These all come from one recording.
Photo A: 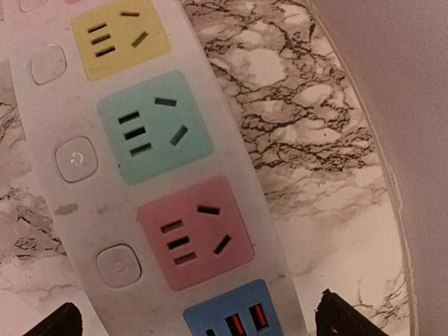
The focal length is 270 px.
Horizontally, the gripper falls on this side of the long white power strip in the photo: right
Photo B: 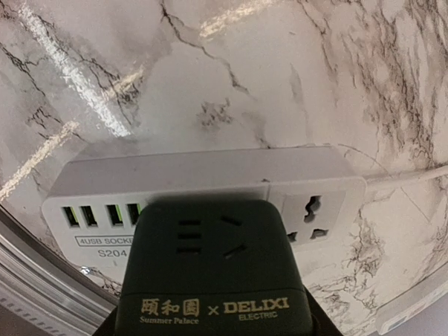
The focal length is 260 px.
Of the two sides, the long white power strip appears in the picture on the left.
